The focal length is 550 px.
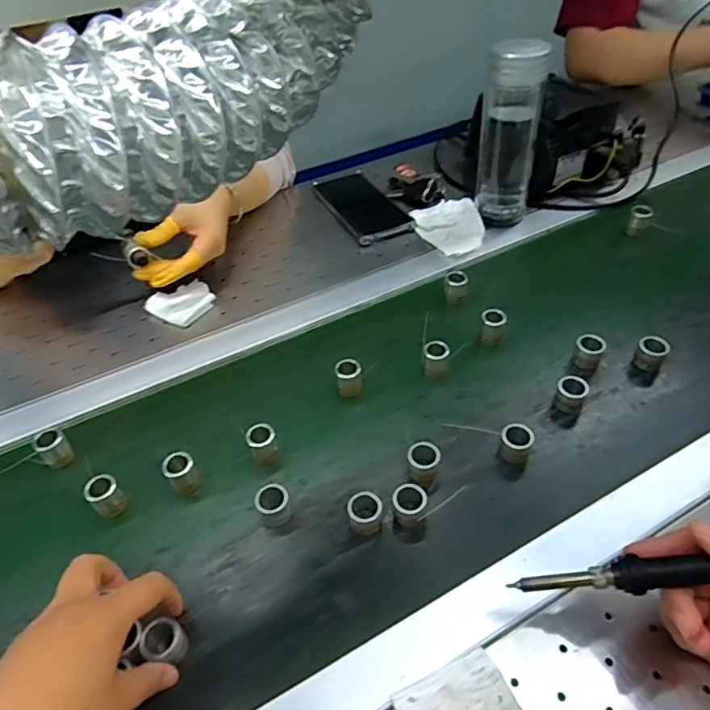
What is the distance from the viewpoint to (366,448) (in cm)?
46.9

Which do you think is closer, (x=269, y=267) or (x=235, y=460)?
(x=235, y=460)

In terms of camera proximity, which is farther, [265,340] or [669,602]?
[265,340]

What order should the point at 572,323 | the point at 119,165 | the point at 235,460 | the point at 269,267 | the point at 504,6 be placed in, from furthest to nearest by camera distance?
the point at 504,6
the point at 269,267
the point at 572,323
the point at 235,460
the point at 119,165

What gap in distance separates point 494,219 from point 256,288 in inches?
12.88

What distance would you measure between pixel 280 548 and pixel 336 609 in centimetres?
6.5

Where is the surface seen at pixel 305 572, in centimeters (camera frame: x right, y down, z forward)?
(-3.7, 16.1, 40.6)

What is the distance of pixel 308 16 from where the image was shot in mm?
266

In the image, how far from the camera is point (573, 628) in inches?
14.33

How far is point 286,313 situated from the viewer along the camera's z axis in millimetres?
617

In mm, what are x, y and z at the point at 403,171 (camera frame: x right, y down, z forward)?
(72, -269, 804)

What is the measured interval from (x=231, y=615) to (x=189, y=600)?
0.03 metres

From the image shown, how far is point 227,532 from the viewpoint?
0.43 meters

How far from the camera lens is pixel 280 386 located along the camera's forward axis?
20.83 inches

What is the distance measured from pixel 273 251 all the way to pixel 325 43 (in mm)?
428

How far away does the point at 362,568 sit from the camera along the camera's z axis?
40.0cm

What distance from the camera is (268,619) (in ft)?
1.27

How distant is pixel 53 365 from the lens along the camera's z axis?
0.57m

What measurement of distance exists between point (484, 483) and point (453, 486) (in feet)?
0.09

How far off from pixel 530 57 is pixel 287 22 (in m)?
0.42

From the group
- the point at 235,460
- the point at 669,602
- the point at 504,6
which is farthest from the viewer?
the point at 504,6

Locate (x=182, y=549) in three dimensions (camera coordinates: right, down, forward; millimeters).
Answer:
(-133, 151, 425)

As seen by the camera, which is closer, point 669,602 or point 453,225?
point 669,602
